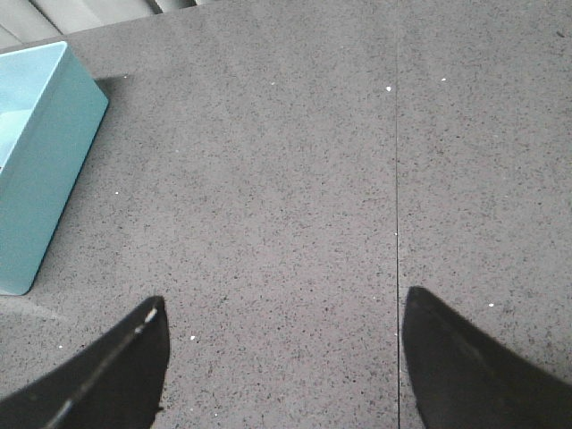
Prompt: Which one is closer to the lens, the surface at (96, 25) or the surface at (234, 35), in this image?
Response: the surface at (234, 35)

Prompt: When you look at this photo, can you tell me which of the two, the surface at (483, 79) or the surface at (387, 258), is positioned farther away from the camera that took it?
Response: the surface at (483, 79)

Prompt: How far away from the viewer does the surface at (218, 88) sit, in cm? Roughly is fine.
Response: 59 centimetres

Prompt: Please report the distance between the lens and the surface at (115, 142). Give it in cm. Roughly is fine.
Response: 60 centimetres

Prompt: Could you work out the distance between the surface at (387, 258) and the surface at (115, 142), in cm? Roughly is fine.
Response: 40 centimetres

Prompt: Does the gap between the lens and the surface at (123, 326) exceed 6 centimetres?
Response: yes

